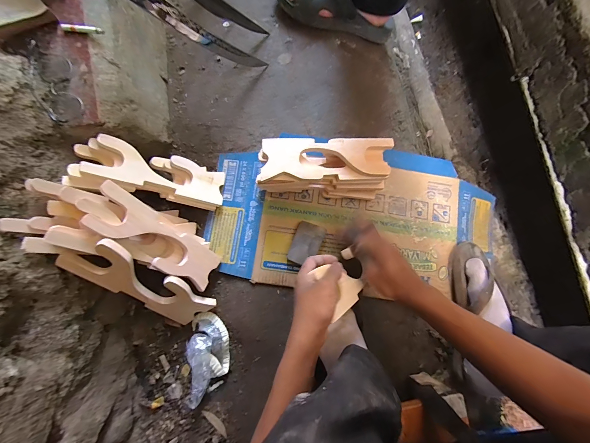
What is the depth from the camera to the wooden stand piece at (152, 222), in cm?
44.4
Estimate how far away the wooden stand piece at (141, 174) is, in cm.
48.2
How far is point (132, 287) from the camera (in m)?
0.432
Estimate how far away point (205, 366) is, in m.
0.470
